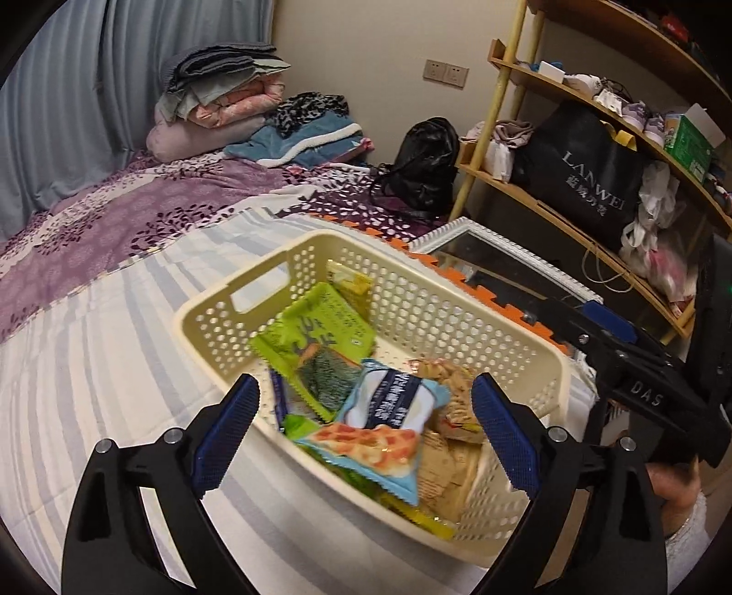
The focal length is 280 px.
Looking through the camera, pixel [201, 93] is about 76.8 centimeters away.
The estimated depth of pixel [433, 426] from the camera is 19.9 centimeters.
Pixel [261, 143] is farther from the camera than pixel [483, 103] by 32.0 centimeters.
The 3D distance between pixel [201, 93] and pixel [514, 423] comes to 132.2 centimeters.
